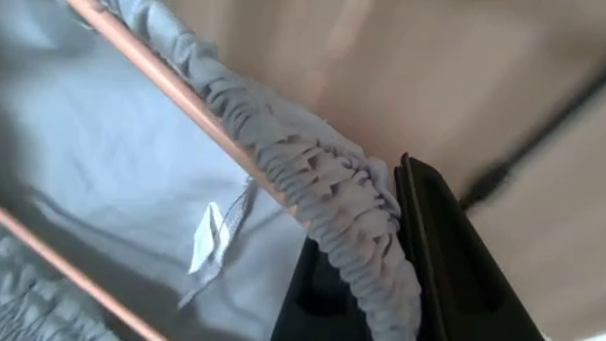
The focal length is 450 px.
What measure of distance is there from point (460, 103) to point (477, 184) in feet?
0.70

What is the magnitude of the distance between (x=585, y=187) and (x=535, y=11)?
393 mm

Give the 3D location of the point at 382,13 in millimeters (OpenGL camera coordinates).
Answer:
(112, 216, -629)

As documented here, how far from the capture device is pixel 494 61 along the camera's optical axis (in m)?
0.64

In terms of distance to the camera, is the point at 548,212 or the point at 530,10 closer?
the point at 530,10

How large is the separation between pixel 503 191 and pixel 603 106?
0.25 m

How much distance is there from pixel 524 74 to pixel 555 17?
0.10m

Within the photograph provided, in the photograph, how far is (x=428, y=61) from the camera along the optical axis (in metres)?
0.67

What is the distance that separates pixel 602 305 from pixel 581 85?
2.462ft

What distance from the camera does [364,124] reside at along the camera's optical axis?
2.644 ft

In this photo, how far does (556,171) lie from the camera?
2.566 feet

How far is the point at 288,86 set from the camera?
0.78 meters

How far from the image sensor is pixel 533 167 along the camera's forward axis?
2.585ft

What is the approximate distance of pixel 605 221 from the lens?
0.85 meters

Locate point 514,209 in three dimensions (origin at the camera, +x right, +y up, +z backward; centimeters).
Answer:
(43.7, -8.0, -89.3)

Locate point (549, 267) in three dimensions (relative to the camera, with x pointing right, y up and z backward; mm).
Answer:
(591, -233, -1023)

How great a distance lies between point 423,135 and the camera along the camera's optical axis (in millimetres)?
788

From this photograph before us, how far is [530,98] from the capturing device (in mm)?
675

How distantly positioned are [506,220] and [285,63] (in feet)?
1.86
